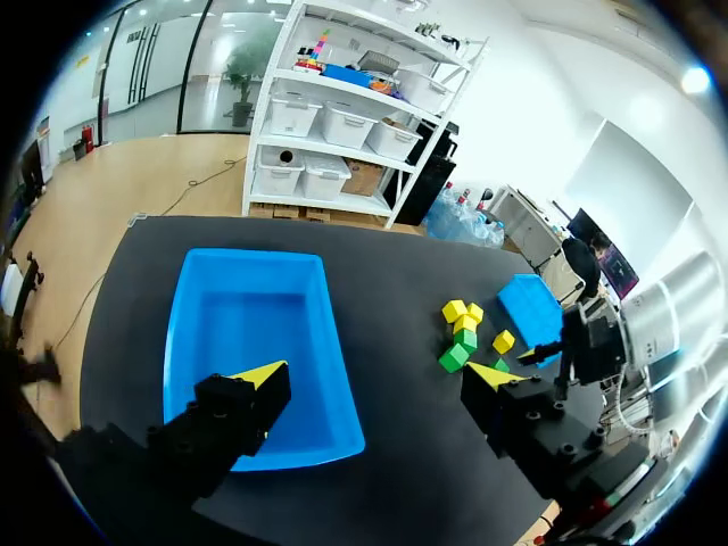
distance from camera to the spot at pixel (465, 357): 33.1 cm
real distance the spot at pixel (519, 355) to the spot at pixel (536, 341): 5.6 cm
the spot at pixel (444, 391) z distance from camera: 31.0 cm
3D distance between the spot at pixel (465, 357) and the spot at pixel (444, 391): 6.1 cm
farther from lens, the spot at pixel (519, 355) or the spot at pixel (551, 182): The spot at pixel (551, 182)
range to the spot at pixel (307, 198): 150.5 cm
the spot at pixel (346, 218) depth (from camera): 178.6 cm
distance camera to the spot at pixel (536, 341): 43.6 cm
